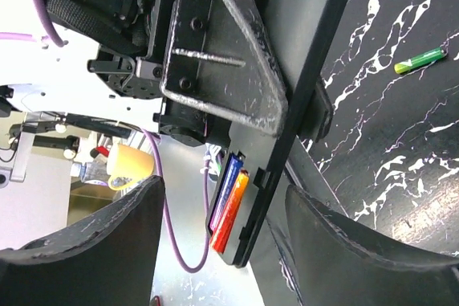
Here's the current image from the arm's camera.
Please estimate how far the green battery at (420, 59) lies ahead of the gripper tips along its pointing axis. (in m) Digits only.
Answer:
0.180
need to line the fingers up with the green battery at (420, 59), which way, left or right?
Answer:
right
